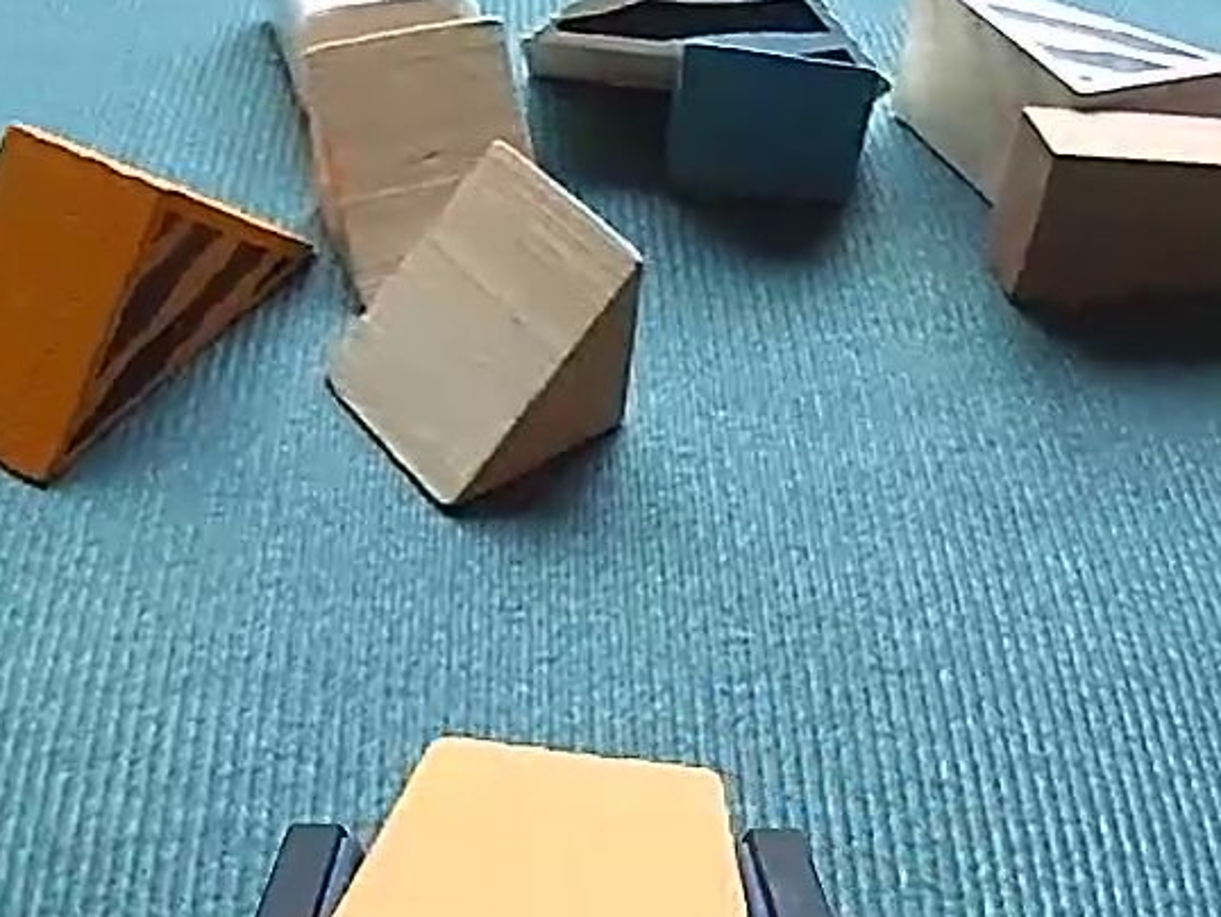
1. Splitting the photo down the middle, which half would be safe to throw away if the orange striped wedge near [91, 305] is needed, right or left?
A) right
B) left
A)
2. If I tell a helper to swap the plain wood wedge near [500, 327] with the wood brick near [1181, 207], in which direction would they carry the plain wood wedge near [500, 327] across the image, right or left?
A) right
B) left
A)
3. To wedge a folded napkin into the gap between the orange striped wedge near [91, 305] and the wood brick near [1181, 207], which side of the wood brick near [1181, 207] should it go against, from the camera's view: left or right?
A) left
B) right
A)
